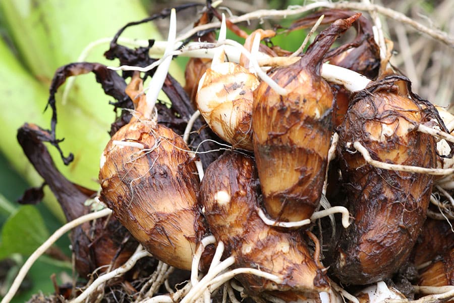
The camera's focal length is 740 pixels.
| the harvested root vegetable at (381, 187) end-to-end length | 8.3 cm. |
| the brown taro corm at (294, 132) end-to-end length | 7.9 cm. |
| est. distance the harvested root vegetable at (381, 187) to the brown taro corm at (294, 132) | 4.6 cm. |
| the harvested root vegetable at (381, 187) width, estimated | 3.6 cm. |
| the brown taro corm at (294, 132)_width | 3.0 cm. |
| the brown taro corm at (294, 132) z-depth | 28.2 cm. |
